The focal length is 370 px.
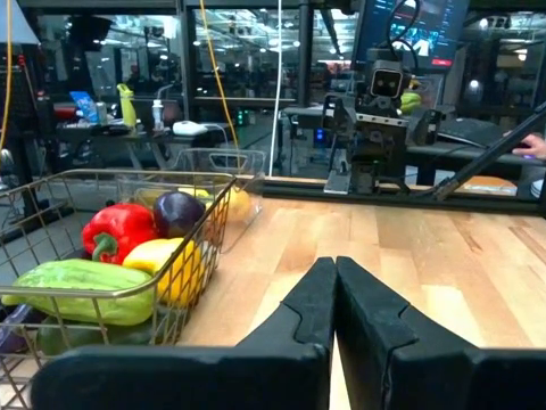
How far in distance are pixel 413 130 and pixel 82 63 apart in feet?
12.199

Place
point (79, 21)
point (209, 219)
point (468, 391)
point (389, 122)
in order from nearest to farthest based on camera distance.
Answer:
point (468, 391), point (209, 219), point (389, 122), point (79, 21)

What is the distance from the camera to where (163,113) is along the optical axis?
232.7cm

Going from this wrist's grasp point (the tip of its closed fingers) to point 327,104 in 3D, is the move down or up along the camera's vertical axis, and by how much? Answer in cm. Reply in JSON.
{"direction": "up", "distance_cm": 18.0}

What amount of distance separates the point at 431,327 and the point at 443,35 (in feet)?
4.809

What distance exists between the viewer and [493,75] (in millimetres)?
3384

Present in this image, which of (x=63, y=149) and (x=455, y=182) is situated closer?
(x=455, y=182)

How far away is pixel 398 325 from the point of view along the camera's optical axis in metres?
0.064

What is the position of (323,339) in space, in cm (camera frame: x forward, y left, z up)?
(6.0, -0.8, -2.2)

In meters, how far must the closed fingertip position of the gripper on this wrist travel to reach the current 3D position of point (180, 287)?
0.277

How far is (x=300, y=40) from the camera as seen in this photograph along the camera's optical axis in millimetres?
1210

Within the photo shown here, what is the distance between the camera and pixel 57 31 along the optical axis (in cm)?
339.9

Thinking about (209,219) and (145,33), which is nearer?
(209,219)

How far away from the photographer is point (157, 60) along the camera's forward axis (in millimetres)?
3465

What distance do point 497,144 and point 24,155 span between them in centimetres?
296.0

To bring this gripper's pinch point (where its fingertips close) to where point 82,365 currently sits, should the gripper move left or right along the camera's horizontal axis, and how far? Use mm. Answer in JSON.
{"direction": "left", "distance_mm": 37}

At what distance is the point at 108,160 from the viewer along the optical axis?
3208 mm

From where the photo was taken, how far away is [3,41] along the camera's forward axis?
215.5 cm

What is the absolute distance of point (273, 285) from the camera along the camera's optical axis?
452mm

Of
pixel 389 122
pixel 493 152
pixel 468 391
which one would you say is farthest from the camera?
pixel 493 152

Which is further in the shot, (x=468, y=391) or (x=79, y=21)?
(x=79, y=21)

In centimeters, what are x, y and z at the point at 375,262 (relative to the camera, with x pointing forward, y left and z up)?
(50.3, -14.4, -8.0)

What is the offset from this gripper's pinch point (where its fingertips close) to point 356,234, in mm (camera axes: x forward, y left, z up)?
(487, -119, -28)

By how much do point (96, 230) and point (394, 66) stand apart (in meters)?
0.469

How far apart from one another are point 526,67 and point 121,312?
4179mm

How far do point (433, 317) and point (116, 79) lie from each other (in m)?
3.743

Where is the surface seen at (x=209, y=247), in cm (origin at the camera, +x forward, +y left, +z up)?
(43.3, 7.2, -4.9)
